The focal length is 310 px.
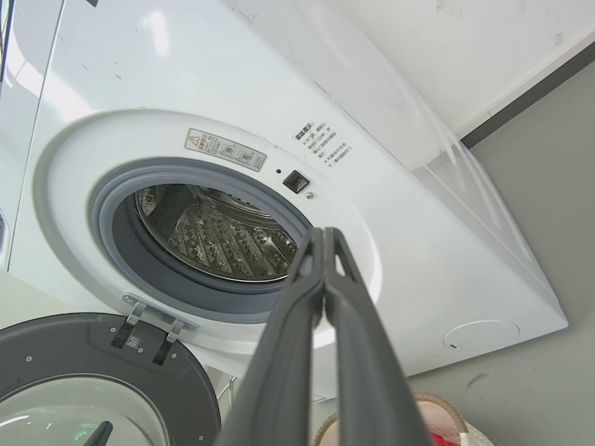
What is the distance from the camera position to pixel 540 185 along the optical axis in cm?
61.7

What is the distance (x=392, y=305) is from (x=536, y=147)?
0.573 m

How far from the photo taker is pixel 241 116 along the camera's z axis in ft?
0.903

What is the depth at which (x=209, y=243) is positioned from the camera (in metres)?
0.717

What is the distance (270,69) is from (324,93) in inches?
1.86

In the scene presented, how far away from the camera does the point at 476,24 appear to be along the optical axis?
0.661 m

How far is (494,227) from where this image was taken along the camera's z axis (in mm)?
426

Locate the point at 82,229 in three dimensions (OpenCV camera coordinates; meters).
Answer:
(-0.307, 0.009, 0.455)

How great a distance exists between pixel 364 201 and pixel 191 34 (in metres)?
0.211

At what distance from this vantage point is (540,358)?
45.6 centimetres

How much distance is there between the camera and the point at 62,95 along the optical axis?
0.293m

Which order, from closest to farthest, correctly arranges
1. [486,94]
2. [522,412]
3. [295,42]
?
[295,42] < [522,412] < [486,94]

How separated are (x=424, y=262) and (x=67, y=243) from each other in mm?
520

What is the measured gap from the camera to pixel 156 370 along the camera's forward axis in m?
0.547

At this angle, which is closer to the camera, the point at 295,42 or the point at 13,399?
the point at 295,42

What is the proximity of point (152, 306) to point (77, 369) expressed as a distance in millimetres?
138

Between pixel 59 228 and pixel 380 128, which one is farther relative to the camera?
pixel 59 228

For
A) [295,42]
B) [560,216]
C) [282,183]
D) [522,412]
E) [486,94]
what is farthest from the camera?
[486,94]

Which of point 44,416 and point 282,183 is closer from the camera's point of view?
point 282,183

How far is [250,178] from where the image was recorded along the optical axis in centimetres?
34.8

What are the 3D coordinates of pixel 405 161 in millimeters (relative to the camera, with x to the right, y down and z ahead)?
(106, -61, 296)

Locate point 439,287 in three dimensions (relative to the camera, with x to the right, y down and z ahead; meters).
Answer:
(0.190, 0.087, 0.397)

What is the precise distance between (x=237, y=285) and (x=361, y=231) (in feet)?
1.155
